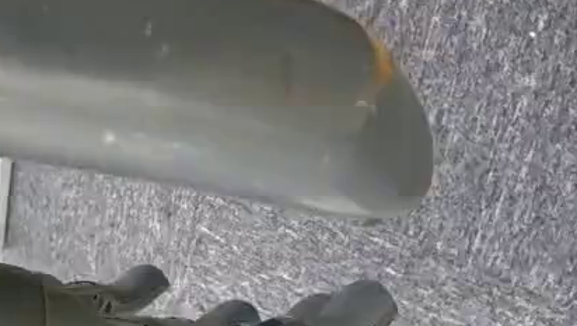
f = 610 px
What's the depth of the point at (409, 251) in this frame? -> 72.0 centimetres
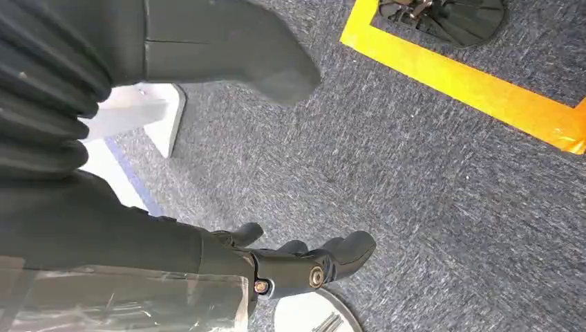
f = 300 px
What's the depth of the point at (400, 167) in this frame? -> 68.6 centimetres
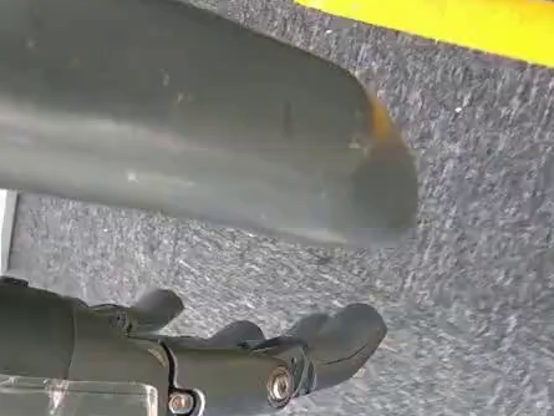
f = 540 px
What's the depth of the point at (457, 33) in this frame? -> 62.8 centimetres
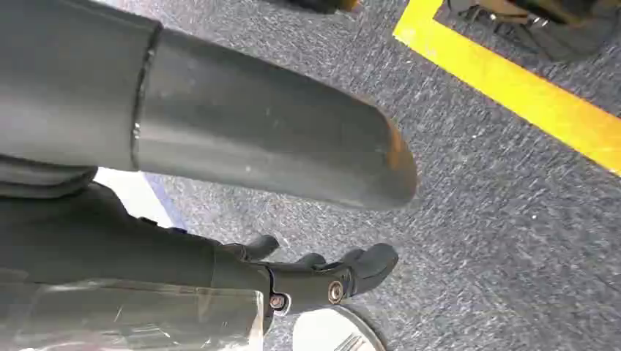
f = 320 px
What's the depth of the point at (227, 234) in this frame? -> 118.5 centimetres
